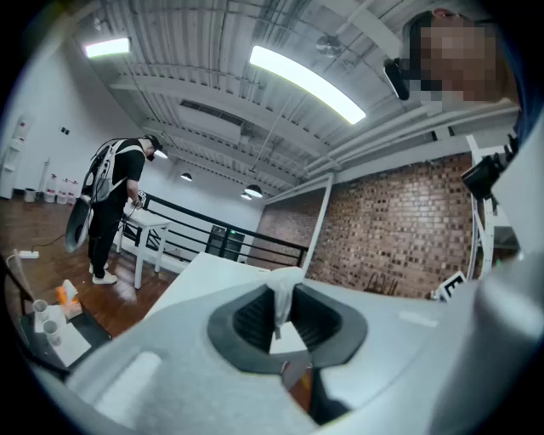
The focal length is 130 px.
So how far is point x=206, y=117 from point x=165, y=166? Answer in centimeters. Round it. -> 440 centimeters
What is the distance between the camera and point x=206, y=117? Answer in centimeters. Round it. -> 188 centimeters
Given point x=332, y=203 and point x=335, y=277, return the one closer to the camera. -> Point x=335, y=277
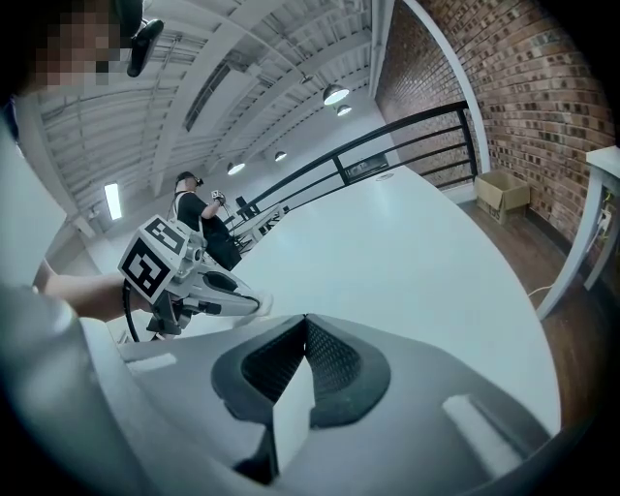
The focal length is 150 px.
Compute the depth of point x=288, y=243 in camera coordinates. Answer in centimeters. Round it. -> 40 centimeters
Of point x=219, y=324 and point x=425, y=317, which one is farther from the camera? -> Point x=219, y=324
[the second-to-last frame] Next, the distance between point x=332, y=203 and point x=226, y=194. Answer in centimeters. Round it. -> 464 centimeters
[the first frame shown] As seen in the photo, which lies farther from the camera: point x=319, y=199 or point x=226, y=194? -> Point x=226, y=194
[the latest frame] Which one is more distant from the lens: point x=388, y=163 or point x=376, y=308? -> Point x=388, y=163
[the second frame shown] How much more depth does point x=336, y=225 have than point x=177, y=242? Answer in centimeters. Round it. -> 18 centimeters
